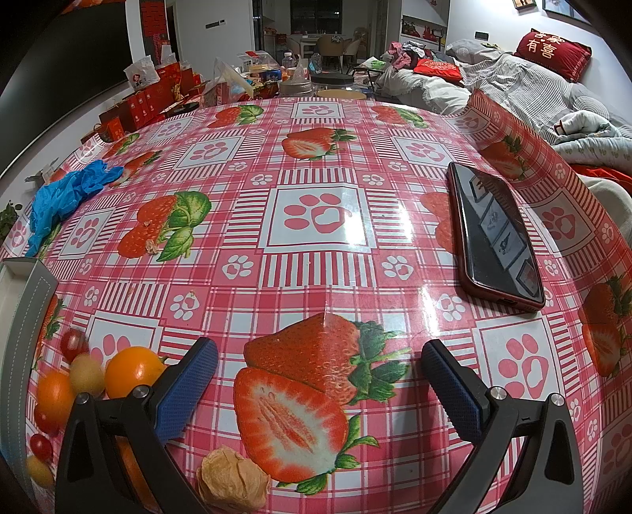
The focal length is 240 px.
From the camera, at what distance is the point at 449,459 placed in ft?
0.253

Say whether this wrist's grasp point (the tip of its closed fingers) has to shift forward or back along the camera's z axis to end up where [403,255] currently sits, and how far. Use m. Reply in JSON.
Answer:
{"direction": "forward", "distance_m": 0.018}

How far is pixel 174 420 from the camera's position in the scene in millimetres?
63

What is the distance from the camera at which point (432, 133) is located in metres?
0.279

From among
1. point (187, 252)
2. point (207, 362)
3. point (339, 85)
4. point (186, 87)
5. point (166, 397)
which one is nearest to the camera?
point (166, 397)

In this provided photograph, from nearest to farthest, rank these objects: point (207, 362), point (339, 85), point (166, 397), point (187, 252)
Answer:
point (166, 397) < point (207, 362) < point (187, 252) < point (339, 85)

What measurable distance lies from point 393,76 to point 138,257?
2.469 metres

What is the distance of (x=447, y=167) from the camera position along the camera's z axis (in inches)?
8.80

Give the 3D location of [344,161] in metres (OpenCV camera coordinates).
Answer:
(0.025, -0.105, 0.217)

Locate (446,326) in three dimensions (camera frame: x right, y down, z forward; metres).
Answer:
(0.071, 0.031, 0.120)

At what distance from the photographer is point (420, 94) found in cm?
122.3

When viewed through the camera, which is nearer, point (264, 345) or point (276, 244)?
point (264, 345)

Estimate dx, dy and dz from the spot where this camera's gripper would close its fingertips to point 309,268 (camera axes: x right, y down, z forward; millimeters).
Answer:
(-5, -36, 11)

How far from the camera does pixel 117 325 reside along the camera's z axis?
116 millimetres

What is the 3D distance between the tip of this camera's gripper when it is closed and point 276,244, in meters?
0.062

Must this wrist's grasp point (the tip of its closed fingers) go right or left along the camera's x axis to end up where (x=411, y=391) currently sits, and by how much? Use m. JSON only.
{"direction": "right", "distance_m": 0.044}

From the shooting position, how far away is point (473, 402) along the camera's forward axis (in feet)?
0.199

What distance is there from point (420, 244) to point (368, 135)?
178 millimetres

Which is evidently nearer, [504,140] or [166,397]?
[166,397]

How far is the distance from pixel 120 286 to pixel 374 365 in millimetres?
175

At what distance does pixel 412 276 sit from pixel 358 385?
0.072m

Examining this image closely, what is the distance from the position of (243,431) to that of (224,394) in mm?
21

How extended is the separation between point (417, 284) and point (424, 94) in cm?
165.1

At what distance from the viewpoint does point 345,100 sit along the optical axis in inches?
13.54

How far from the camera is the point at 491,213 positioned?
0.537 feet

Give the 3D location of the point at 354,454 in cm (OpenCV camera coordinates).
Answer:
(1.6, 8.0, 8.3)

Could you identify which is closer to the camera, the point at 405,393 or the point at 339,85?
the point at 405,393
